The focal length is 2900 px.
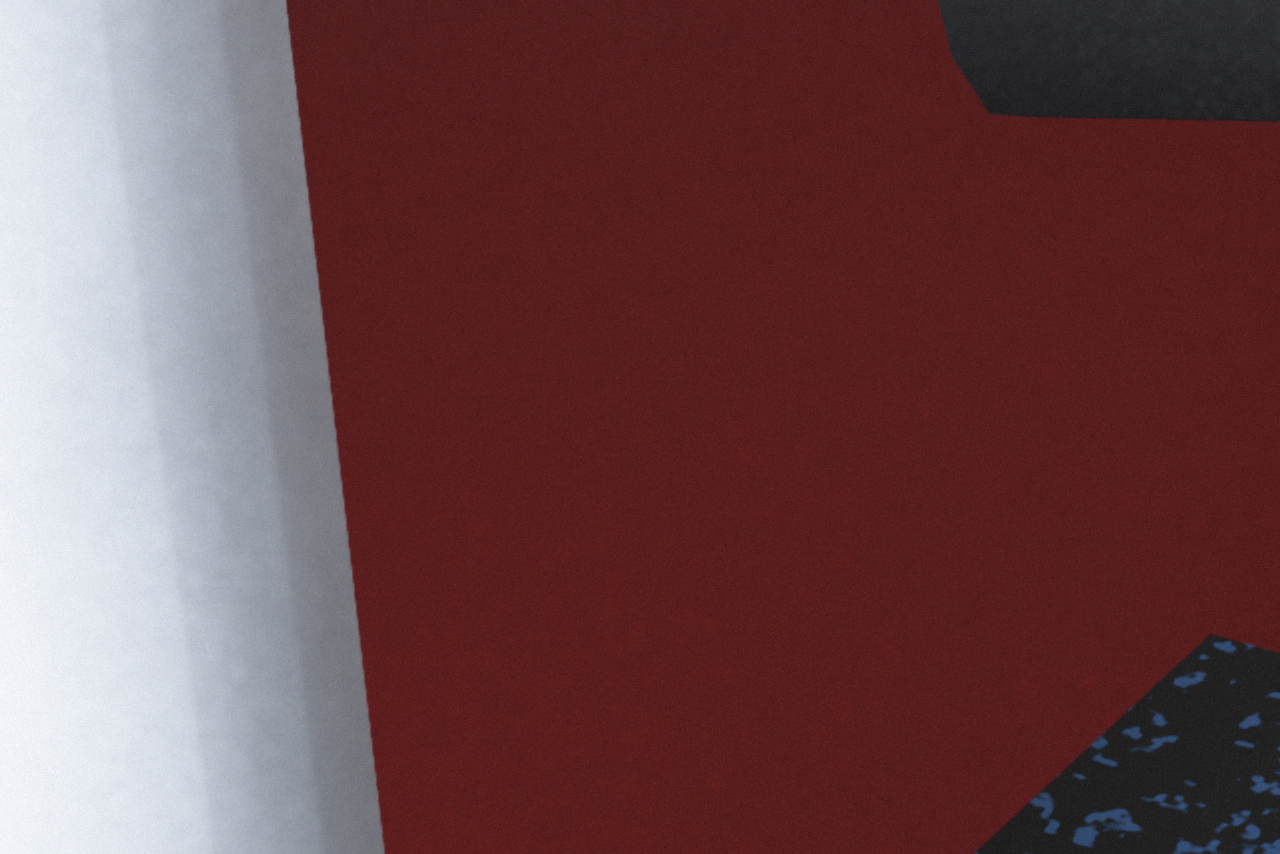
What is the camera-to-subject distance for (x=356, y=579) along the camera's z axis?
2.42 m

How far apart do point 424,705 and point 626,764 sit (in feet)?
0.65

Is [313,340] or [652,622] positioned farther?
[652,622]

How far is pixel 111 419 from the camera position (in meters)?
0.37

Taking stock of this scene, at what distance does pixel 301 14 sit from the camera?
147.47 inches

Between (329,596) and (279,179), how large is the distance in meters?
0.06

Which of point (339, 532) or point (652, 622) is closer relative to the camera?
point (339, 532)

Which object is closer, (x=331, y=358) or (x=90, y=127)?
(x=90, y=127)

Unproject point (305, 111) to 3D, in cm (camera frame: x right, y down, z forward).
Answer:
(-39.5, -37.3, 342.7)

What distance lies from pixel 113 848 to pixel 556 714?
5.928ft

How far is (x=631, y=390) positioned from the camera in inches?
103.92

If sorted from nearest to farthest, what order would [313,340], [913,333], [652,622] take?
[313,340]
[652,622]
[913,333]

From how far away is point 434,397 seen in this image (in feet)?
8.85

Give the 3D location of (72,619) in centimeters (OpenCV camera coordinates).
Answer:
(-7.4, 2.5, 37.6)

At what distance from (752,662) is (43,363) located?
1853 millimetres

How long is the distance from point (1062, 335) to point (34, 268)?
2.27m

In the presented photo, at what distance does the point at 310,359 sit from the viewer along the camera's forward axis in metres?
0.40

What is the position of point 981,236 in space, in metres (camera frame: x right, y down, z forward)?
(0.330, -0.184, 2.800)

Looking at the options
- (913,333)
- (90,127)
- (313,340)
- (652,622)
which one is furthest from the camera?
(913,333)

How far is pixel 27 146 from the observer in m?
0.36

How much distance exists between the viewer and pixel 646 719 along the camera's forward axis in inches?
84.99

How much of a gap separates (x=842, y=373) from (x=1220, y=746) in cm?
179.4

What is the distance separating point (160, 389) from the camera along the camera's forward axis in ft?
1.22
